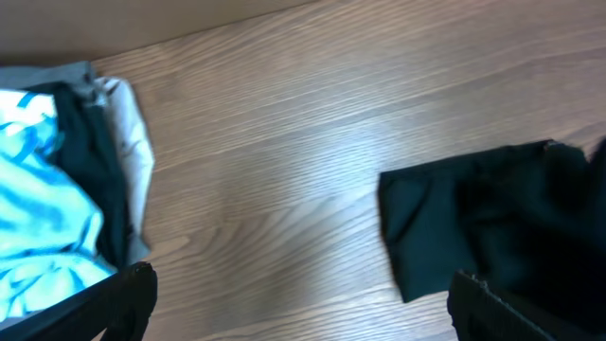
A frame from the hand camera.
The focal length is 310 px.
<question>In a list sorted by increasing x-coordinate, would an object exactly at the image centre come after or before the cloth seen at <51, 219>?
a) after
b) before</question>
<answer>a</answer>
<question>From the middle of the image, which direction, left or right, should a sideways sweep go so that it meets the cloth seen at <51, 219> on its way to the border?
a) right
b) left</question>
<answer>b</answer>
